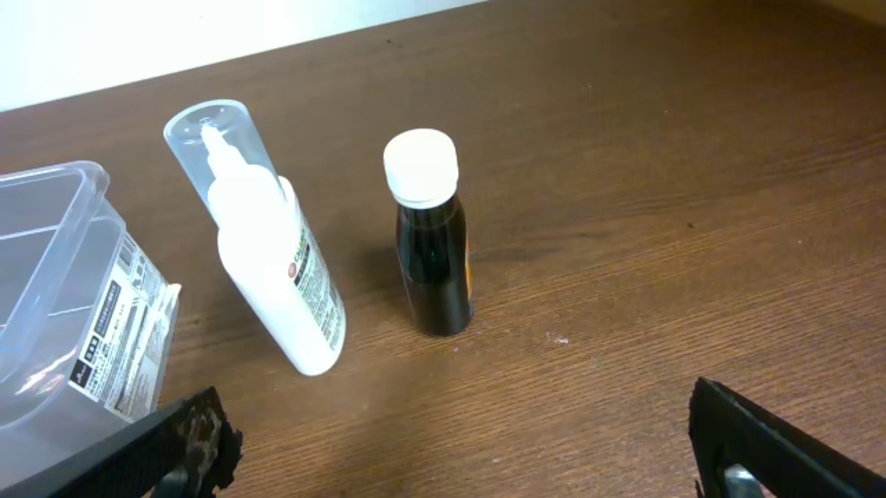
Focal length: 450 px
In top-left-origin pixel coordinates, is the y of the white cap at pixel (420, 151) minus the y of the white bottle at pixel (269, 251) positive or negative? -> negative
Suppose this photo were printed on window glass so it reads correctly from indoors. Seen from outdoors, is the white cap at pixel (420, 151) to the left or right of the white bottle at pixel (269, 251)? -> left
To drag a selection box from the center of the white cap at pixel (420, 151) to the center of the white bottle at pixel (269, 251) in top-origin pixel coordinates, would the y displacement be negative or positive? -> positive
